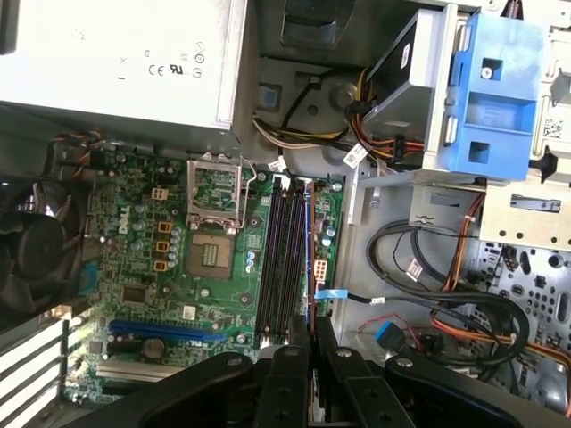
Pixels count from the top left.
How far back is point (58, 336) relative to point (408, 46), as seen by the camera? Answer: Approximately 12.7 cm.
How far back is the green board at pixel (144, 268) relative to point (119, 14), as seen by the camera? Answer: Approximately 15.0 cm.
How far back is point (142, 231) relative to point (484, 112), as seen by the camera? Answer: Approximately 14.5 cm.
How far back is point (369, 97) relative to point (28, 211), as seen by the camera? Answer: Approximately 7.4 cm.
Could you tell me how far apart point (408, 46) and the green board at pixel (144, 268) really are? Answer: Approximately 28.4 cm.
